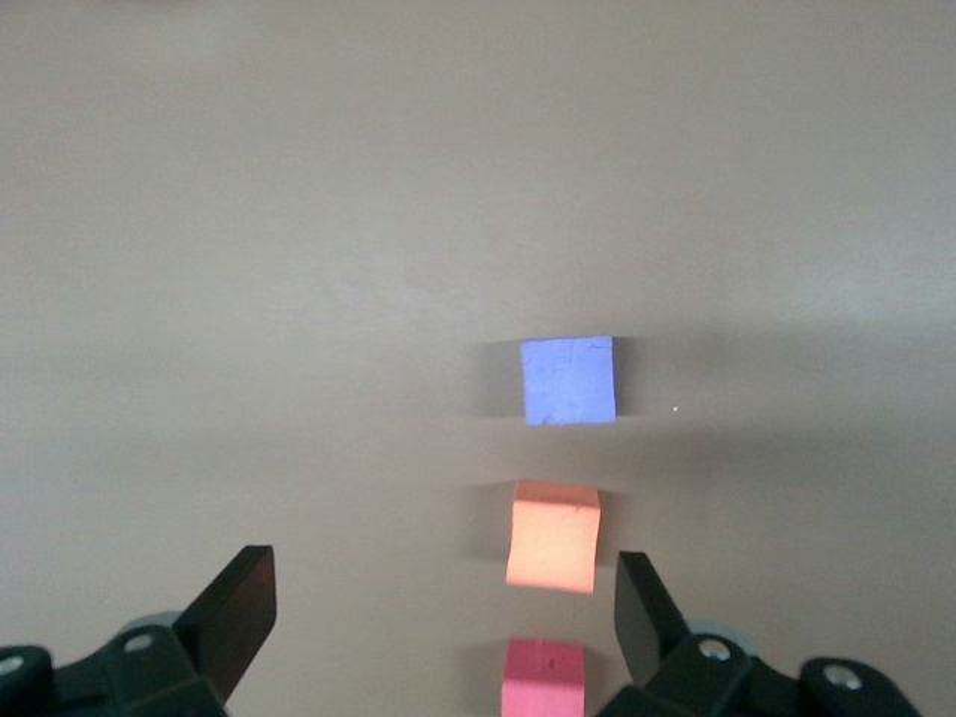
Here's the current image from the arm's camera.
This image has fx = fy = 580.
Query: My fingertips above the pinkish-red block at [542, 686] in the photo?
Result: yes
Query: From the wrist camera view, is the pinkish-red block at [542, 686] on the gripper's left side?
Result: no
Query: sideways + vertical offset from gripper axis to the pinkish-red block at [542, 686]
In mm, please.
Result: 54 millimetres right / 193 millimetres down
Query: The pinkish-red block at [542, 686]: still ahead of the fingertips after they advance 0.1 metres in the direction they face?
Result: yes
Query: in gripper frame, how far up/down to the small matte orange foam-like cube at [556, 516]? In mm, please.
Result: 66 millimetres down
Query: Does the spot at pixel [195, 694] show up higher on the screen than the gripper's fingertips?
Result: no
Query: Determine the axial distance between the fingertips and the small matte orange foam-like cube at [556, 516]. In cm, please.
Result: 24.0 centimetres
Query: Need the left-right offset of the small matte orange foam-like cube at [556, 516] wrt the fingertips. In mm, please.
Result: 62 millimetres right
